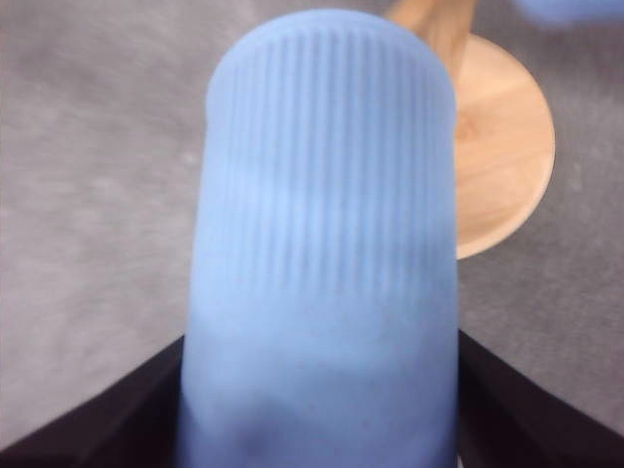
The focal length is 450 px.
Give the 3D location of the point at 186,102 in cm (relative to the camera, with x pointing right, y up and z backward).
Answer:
(-8.5, 8.9, -30.4)

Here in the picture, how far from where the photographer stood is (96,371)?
0.880 feet

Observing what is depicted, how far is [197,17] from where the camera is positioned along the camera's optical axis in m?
0.319

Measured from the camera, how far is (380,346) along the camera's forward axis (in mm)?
72

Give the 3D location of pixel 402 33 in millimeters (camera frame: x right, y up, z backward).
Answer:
(18, 40, -90)

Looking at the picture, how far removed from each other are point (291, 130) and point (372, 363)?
0.043 meters

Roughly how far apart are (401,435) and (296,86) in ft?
0.206

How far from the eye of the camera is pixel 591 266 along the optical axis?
23.8 centimetres

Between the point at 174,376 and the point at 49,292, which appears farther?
the point at 49,292

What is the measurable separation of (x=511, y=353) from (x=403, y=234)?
0.190m

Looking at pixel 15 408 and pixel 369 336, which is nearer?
pixel 369 336

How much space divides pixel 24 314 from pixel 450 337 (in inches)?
11.46

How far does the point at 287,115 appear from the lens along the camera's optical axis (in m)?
0.081

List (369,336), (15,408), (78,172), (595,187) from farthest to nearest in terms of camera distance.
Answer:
(78,172)
(15,408)
(595,187)
(369,336)

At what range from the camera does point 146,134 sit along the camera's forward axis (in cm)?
30.3

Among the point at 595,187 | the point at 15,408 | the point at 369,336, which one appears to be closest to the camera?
the point at 369,336

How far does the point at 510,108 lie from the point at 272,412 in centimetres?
24.0

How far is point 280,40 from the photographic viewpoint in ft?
0.283

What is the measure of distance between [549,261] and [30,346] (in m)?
0.309

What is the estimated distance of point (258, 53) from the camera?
0.088m

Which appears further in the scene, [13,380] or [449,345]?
[13,380]

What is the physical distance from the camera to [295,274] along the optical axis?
0.074 metres

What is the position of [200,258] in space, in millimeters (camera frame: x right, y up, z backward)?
(-22, -5, -87)
